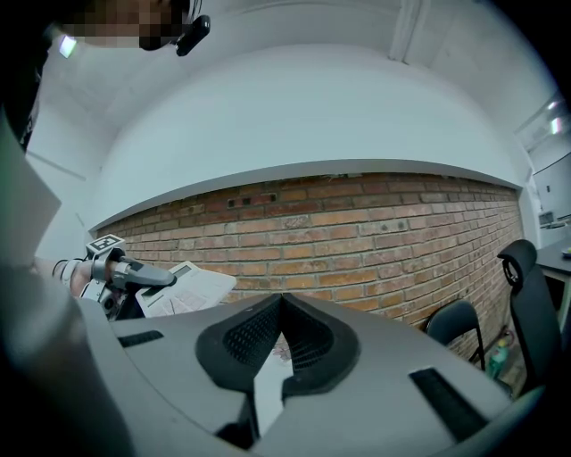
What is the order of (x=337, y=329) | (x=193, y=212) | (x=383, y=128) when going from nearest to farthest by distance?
1. (x=337, y=329)
2. (x=383, y=128)
3. (x=193, y=212)

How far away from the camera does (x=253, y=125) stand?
48.4 centimetres

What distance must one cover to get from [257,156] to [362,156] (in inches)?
14.66

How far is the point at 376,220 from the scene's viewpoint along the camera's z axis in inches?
19.44

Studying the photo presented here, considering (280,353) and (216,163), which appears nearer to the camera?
(280,353)

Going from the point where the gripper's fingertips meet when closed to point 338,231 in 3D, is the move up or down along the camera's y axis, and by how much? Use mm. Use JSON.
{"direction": "up", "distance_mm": 34}

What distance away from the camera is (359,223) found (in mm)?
502

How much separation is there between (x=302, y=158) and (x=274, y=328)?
1.516 feet

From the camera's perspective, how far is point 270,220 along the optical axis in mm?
554

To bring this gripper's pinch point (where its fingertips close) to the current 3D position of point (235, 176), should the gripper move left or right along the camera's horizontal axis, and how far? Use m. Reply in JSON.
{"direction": "left", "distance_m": 0.181}

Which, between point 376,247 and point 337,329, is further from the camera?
point 376,247

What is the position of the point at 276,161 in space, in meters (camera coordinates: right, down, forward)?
(-0.033, -0.227, 0.438)

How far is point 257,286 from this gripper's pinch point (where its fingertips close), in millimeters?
453

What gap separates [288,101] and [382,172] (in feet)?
1.794

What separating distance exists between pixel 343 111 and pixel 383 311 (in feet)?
2.772

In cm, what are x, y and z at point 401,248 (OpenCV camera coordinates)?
(48.0, 9.0, 45.4)

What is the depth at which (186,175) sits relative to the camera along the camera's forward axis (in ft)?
1.601

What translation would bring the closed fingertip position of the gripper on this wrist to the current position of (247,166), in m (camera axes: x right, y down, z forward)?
(-0.129, -0.269, 0.344)

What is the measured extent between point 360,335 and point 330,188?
560 mm

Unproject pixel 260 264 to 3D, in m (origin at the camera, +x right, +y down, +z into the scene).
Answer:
(-0.102, 0.151, 0.523)

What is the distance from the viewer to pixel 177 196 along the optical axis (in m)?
0.564

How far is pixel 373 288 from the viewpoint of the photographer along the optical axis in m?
0.443

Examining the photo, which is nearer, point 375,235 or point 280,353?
point 280,353

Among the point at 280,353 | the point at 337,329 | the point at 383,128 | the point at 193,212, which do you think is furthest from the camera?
the point at 193,212

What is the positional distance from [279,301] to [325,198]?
19.78 inches

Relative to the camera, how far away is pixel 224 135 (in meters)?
0.496

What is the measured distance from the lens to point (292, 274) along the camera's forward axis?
0.499m
